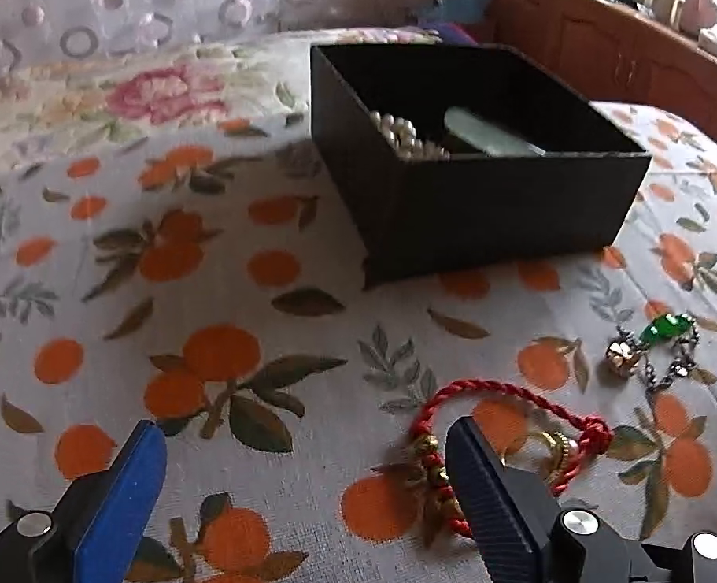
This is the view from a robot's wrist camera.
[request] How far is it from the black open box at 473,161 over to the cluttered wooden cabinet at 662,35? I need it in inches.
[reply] 57.7
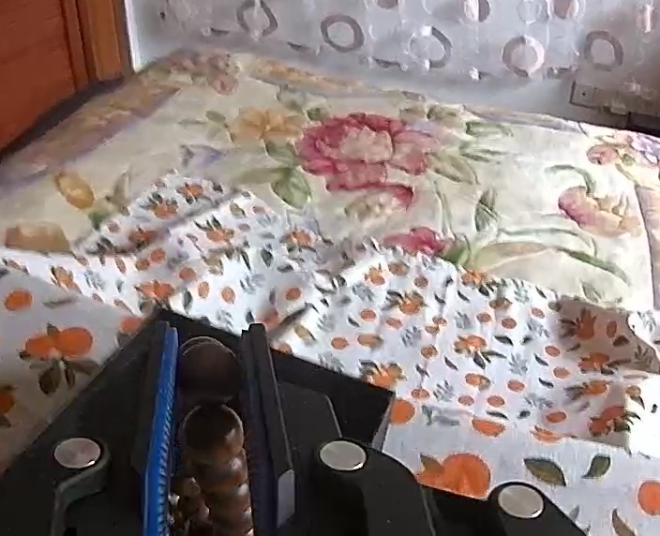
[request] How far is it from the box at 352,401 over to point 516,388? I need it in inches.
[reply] 18.2
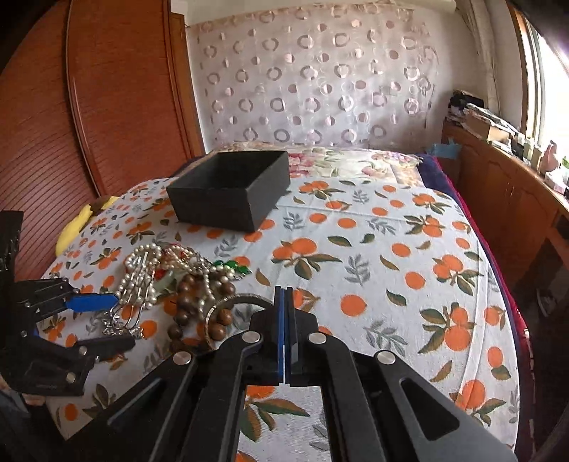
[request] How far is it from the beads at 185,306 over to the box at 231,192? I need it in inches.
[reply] 4.8
